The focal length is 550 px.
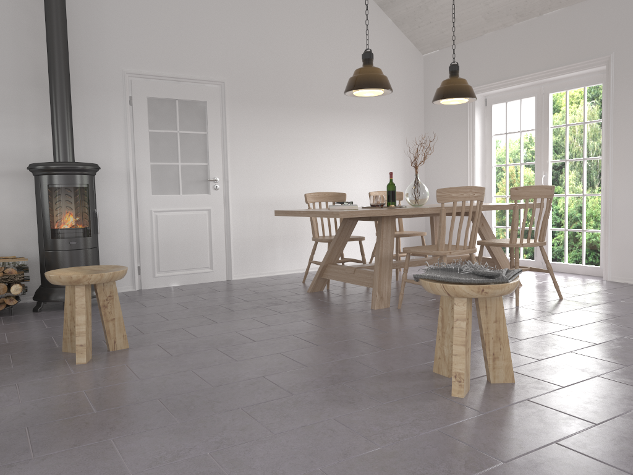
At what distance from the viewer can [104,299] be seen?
3.11 metres

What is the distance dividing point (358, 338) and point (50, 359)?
1.73m

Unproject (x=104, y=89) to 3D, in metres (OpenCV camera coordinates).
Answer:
(-1.96, -1.36, 5.05)

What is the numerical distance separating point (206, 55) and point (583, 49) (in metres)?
3.68

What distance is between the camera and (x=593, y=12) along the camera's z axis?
16.8 feet

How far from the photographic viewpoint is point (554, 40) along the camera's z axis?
5.47m

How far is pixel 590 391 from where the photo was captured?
2.33 meters

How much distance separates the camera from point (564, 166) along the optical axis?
570 centimetres

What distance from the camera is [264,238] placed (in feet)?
19.7

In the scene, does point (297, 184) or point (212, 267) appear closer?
point (212, 267)

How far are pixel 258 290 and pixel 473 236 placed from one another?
2.11 meters

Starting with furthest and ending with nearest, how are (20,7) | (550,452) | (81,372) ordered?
(20,7)
(81,372)
(550,452)

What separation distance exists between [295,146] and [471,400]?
4.31 metres

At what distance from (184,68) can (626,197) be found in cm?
434

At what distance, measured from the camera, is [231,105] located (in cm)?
571

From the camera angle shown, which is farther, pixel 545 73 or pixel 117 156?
pixel 545 73

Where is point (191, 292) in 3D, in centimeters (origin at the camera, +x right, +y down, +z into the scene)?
(-116, 51, 507)

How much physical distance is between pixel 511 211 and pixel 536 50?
1.75m

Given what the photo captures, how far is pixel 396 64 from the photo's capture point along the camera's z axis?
22.4 feet

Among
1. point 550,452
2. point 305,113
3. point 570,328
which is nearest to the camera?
point 550,452

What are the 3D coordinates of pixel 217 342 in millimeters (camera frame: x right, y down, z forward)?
(-595, 628, 3286)

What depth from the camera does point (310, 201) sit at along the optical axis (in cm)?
544

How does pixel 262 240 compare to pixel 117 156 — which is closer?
pixel 117 156
